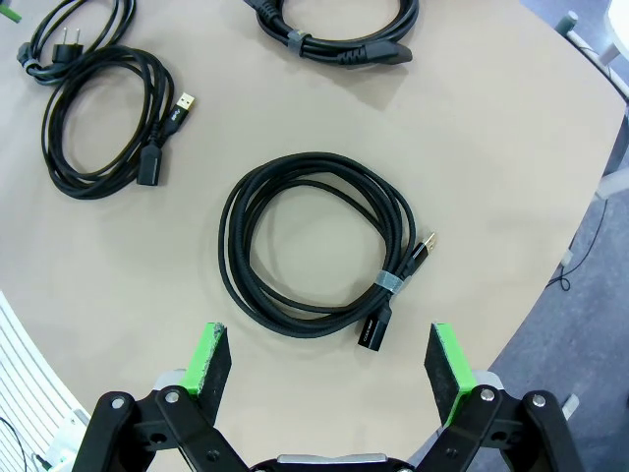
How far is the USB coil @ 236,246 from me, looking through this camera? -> 24.1 centimeters.
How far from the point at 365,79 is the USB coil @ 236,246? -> 17.0 centimeters.
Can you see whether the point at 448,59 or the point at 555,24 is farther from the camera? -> The point at 555,24.
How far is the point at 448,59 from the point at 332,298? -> 22.7 centimeters.
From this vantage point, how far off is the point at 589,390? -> 102.3 centimeters.
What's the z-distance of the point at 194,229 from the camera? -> 26.8 centimeters.
